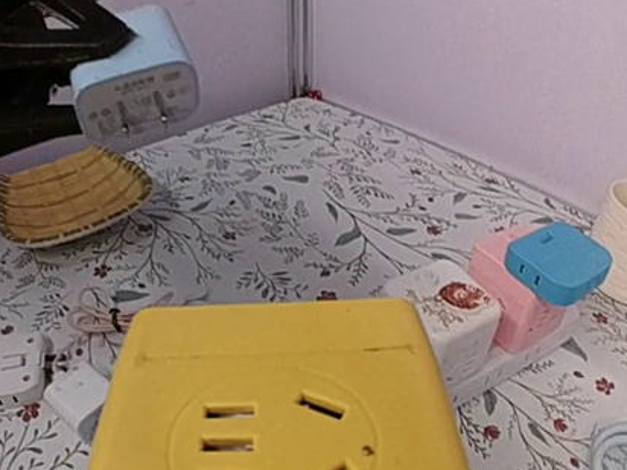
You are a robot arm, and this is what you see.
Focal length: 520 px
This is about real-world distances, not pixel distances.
**Question:** distance from the spot at pixel (183, 467) to the spot at pixel (54, 254)?
**Answer:** 469 mm

**Question:** Find out if the spot at pixel (96, 266) is farther than 250 mm from the camera
**Answer:** yes

**Question:** What's the z-distance of the spot at pixel (183, 467) from the camera?
**Answer:** 66 mm

**Question:** Not the pixel distance, the real one: how far is the spot at pixel (14, 192) from the spot at pixel (399, 280)?
**Answer:** 459 mm

**Question:** How far does the camera sit from the spot at pixel (54, 254)?
**Answer:** 469 mm

